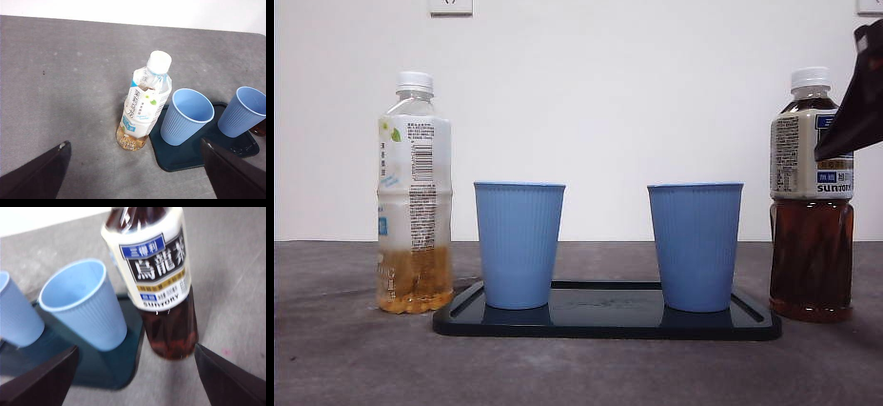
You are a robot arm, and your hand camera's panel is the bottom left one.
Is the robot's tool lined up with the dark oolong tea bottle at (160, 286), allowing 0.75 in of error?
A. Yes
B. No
B. No
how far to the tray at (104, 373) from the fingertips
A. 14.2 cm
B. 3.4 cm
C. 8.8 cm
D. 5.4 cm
A. 14.2 cm
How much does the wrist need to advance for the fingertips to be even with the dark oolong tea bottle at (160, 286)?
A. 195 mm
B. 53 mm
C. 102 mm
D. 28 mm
B. 53 mm
